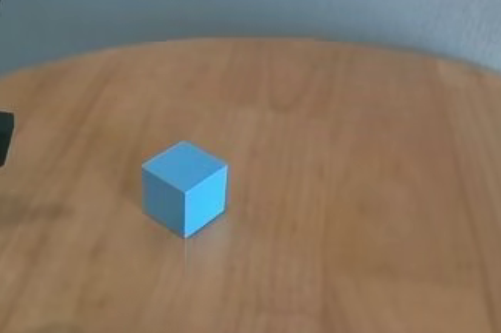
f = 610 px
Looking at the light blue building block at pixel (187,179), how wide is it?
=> 4.8 centimeters.
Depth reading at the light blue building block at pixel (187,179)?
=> 28.9 centimeters.
